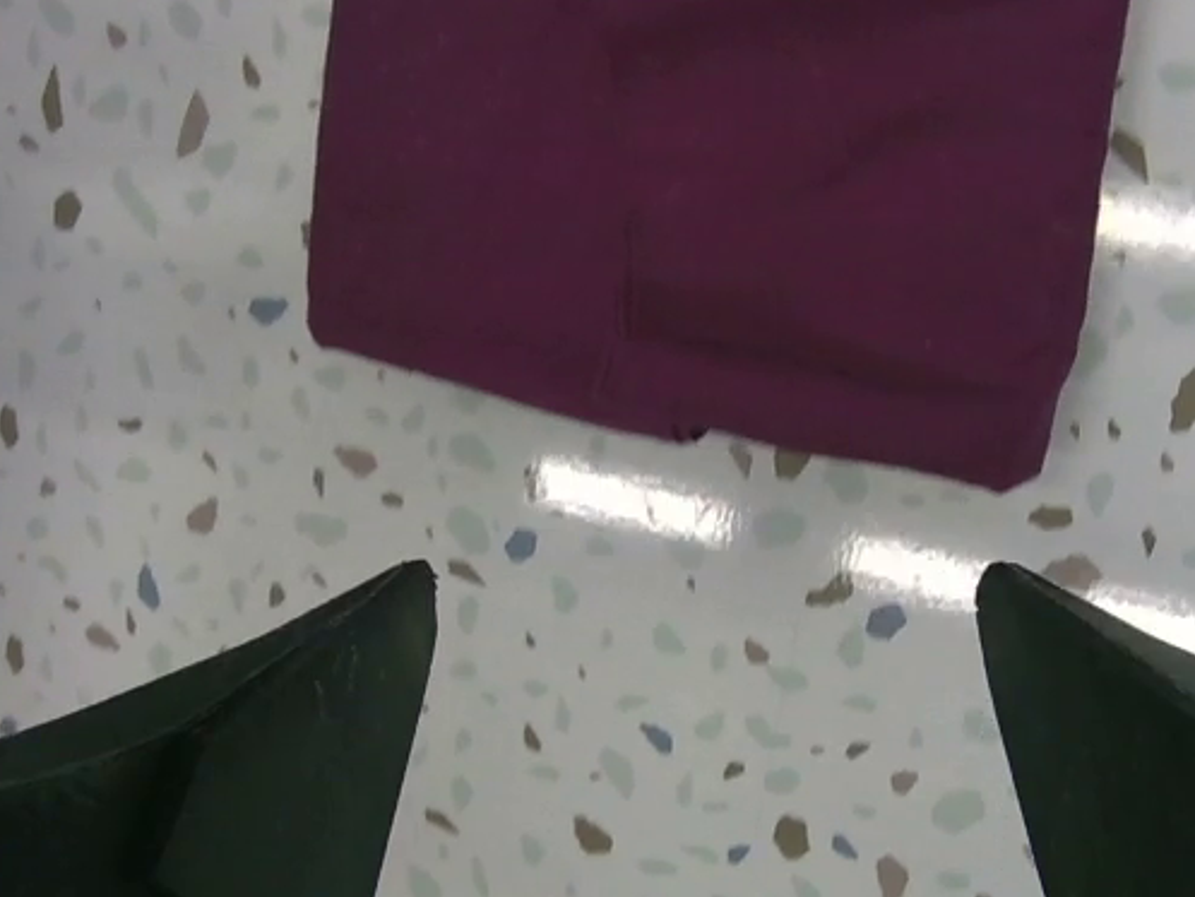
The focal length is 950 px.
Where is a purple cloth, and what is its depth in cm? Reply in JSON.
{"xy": [691, 152], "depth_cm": 29.6}
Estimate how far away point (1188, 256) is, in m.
0.288
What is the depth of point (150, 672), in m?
0.451
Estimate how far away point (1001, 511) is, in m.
0.320
